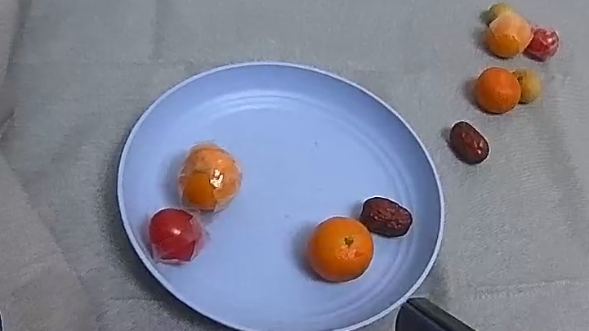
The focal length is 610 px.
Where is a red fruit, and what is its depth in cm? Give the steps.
Position in the image: (177, 234)
Opposite edges: (148, 235), (203, 235)
Span in pixels = 203 − 148 = 55 px
True span ≈ 3.1 cm
Distance from the camera = focal length × true span ÷ span in pixels = 610 × 3.1 ÷ 55 = 34.4 cm
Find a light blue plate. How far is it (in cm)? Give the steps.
Position in the image: (318, 145)
Opposite edges: (117, 182), (444, 218)
Span in pixels = √((444 − 117)² + (218 − 182)²) = 329 px
True span ≈ 20.1 cm
Distance from the camera = focal length × true span ÷ span in pixels = 610 × 20.1 ÷ 329 = 37.3 cm
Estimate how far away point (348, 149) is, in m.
0.402
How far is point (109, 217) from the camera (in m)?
0.367
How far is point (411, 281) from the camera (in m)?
0.331
